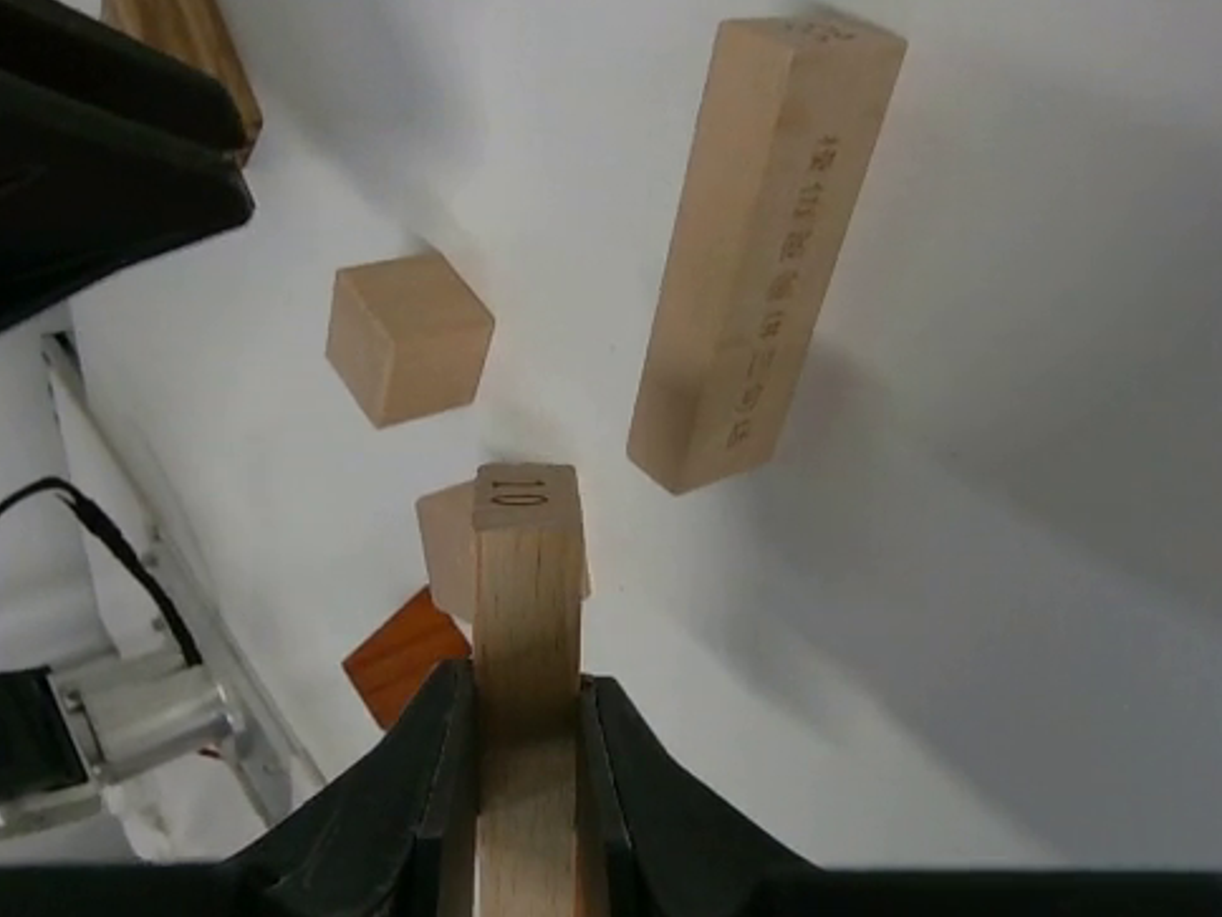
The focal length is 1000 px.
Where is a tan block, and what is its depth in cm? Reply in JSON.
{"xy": [410, 329], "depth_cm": 23.9}
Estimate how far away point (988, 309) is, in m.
0.143
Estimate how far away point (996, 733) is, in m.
0.165
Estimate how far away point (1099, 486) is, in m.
0.138
